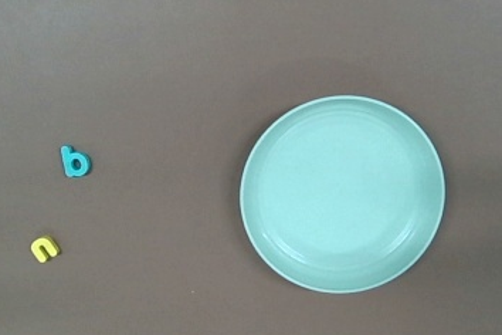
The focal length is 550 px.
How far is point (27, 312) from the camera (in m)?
0.606
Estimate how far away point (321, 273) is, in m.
0.567
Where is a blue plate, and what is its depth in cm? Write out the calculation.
Position in the image: (342, 192)
Endpoints: (240, 195), (444, 195)
Size in pixels = 444 − 240 = 204 px
Actual size ≈ 19.9 cm
Distance = focal length × actual size / size in pixels = 550 × 19.9 / 204 = 53.7 cm
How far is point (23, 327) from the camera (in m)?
0.611
